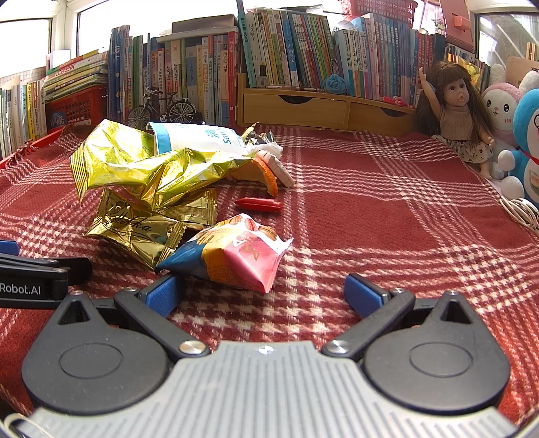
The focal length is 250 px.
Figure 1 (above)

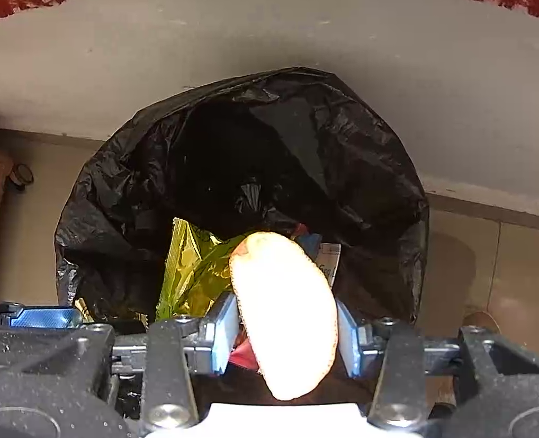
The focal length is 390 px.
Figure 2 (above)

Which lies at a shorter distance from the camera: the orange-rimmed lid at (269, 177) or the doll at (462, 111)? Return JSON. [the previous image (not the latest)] {"result": "orange-rimmed lid"}
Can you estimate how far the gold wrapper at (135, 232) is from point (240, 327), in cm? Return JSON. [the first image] {"result_cm": 9.6}
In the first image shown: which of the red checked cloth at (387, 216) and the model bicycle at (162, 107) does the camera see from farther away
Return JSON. {"result": "model bicycle"}
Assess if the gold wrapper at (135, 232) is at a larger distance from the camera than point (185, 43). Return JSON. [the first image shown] {"result": false}
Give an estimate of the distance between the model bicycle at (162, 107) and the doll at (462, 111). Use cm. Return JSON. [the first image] {"result_cm": 70.5}
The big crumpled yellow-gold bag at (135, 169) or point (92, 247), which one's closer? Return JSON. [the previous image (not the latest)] {"result": "big crumpled yellow-gold bag at (135, 169)"}
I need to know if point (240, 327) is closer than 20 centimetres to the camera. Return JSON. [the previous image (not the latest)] {"result": true}
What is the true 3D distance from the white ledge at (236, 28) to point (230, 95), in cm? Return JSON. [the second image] {"result_cm": 5.3}
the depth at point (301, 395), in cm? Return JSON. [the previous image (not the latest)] {"result_cm": 4.0}
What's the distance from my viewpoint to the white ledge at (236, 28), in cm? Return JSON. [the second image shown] {"result_cm": 26.6}
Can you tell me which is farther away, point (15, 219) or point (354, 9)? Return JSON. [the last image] {"result": "point (15, 219)"}
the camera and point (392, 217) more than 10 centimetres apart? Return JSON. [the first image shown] {"result": true}
